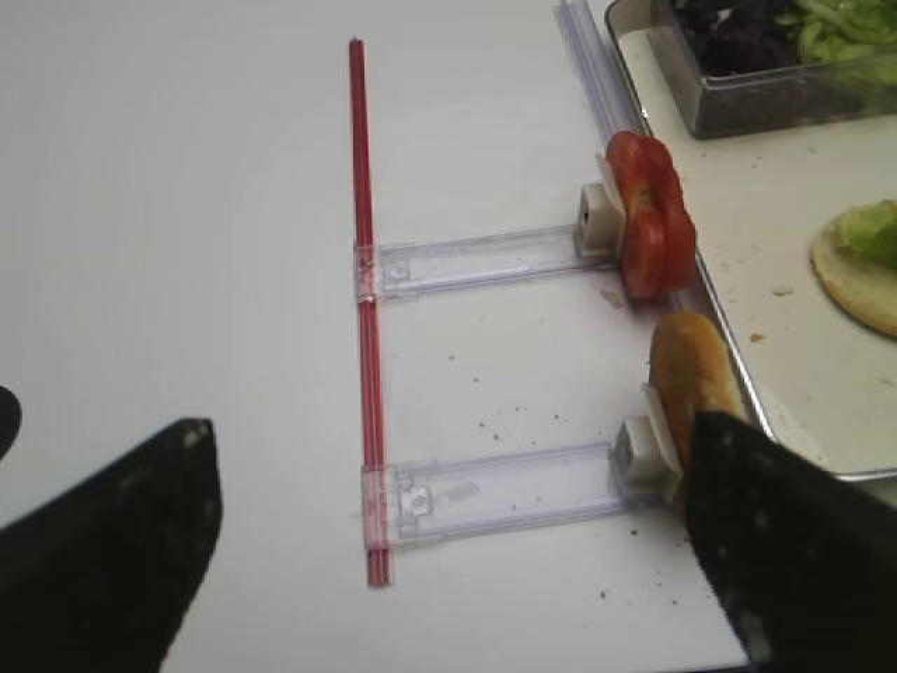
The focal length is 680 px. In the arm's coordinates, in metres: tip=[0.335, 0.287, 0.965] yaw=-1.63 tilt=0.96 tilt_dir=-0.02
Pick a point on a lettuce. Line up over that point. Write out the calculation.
Lettuce: at (866, 227)
Spot straight below the gripper: (477, 637)
Error right in the image ~ 0.215 m
Error up in the image ~ 0.190 m
Image right, in the arm's axes = (cos(yaw), sin(yaw)) = (cos(-1.63), sin(-1.63)) = (-0.059, -0.998)
Image up, in the arm's axes = (-sin(yaw), cos(yaw)) = (0.998, -0.059)
Move = error right * image right + error up * image up = 0.215 * (-0.059, -0.998) + 0.190 * (0.998, -0.059) = (0.177, -0.226) m
Target = tip + move = (0.335, 0.287) + (0.177, -0.226) = (0.512, 0.061) m
Distance to move = sqrt(0.177**2 + (-0.226)**2) = 0.287 m
Lined up to begin with (within 0.02 m)? 0.287 >= 0.02, so no
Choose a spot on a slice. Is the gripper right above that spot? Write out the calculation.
Slice: at (693, 377)
Spot straight below the gripper: (477, 637)
Error right in the image ~ 0.088 m
Error up in the image ~ 0.077 m
Image right, in the arm's axes = (cos(yaw), sin(yaw)) = (cos(-1.63), sin(-1.63)) = (-0.059, -0.998)
Image up, in the arm's axes = (-sin(yaw), cos(yaw)) = (0.998, -0.059)
Move = error right * image right + error up * image up = 0.088 * (-0.059, -0.998) + 0.077 * (0.998, -0.059) = (0.072, -0.092) m
Target = tip + move = (0.335, 0.287) + (0.072, -0.092) = (0.407, 0.195) m
Distance to move = sqrt(0.072**2 + (-0.092)**2) = 0.117 m
Lined up (within 0.02 m)? 0.117 >= 0.02, so no
